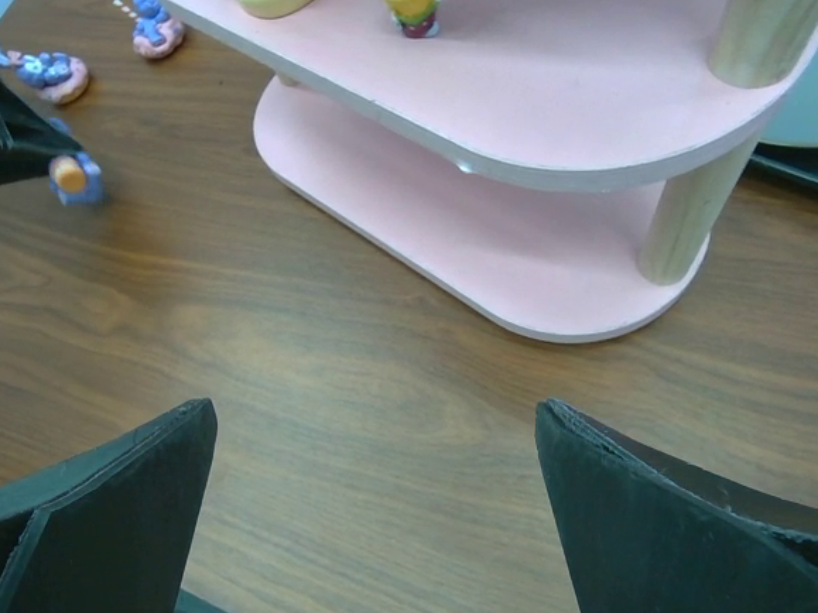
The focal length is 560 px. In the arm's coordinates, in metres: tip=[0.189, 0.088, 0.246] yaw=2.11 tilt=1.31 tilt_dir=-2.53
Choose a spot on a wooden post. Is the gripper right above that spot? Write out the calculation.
Wooden post: at (684, 212)
Spot straight below the gripper: (467, 513)
Offset right in the image ≈ 0.132 m
Offset up in the image ≈ 0.132 m
Image right, in the arm's axes = (cos(yaw), sin(yaw)) = (cos(2.11), sin(2.11)) = (-0.513, 0.858)
Image up, in the arm's axes = (-sin(yaw), cos(yaw)) = (-0.858, -0.513)
Move = offset right × image right + offset up × image up = 0.132 × (-0.513, 0.858) + 0.132 × (-0.858, -0.513) = (-0.181, 0.046) m
Target = tip + move = (0.189, 0.088) + (-0.181, 0.046) = (0.008, 0.134) m
Length of the move = √((-0.181)² + 0.046²) = 0.187 m
Lined up (within 0.02 m)? 0.187 ≥ 0.02, so no
